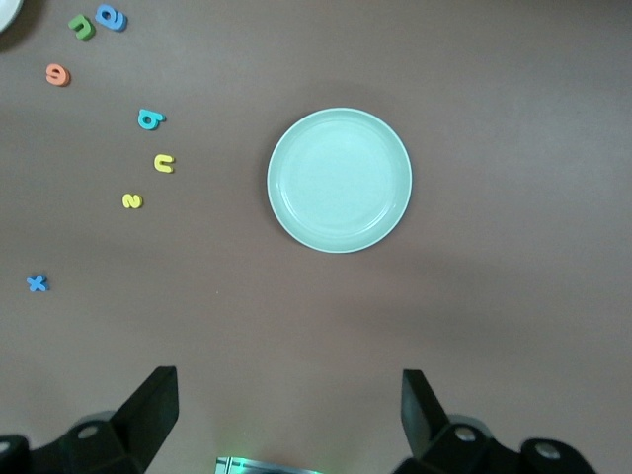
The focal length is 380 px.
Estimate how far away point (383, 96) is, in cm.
52.1
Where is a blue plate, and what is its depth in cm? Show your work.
Pixel: (339, 170)
Edge pixels: (268, 180), (411, 180)
Size in the image = 411 - 268 = 143 px
True size ≈ 19.7 cm
Distance = focal length × true size / size in the image = 380 × 19.7 / 143 = 52.3 cm
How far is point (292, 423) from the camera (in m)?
0.648
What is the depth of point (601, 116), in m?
0.529
